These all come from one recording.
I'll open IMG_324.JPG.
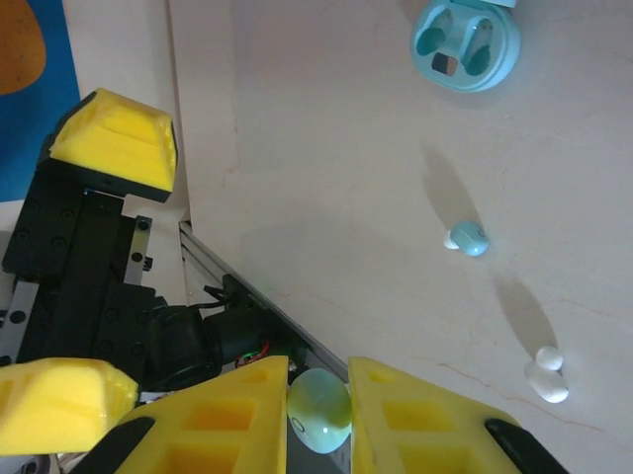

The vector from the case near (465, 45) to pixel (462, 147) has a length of 2.2 inches.
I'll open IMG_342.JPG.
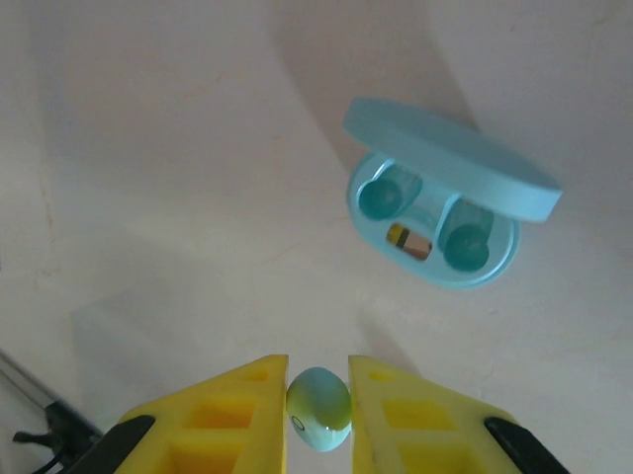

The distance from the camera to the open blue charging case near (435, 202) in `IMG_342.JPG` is 4.9 inches.
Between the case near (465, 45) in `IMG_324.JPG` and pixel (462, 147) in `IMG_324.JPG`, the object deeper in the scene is pixel (462, 147) in `IMG_324.JPG`.
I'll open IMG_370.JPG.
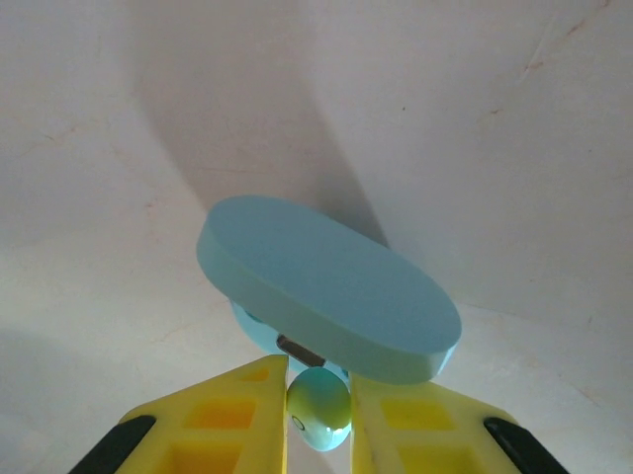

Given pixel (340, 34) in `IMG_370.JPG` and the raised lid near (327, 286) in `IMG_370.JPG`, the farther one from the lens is pixel (340, 34) in `IMG_370.JPG`.
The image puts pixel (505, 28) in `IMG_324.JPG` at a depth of 6.7 inches.
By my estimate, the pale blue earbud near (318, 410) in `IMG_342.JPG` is 3.4 inches from the camera.
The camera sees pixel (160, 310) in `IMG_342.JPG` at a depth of 10.0 inches.
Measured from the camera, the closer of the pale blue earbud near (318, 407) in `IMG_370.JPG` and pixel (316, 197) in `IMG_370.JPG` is the pale blue earbud near (318, 407) in `IMG_370.JPG`.
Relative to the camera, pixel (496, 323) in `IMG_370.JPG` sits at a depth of 4.3 inches.
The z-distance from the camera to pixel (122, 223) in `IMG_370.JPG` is 5.9 inches.
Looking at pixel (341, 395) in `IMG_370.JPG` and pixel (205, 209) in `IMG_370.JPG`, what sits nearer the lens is pixel (341, 395) in `IMG_370.JPG`.
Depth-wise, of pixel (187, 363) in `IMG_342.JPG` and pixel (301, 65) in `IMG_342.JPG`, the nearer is pixel (301, 65) in `IMG_342.JPG`.
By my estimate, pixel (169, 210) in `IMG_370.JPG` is 5.5 inches from the camera.
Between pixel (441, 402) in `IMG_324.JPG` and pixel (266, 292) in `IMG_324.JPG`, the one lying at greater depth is pixel (266, 292) in `IMG_324.JPG`.
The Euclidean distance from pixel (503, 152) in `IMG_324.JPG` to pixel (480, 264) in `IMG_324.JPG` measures 2.5 inches.
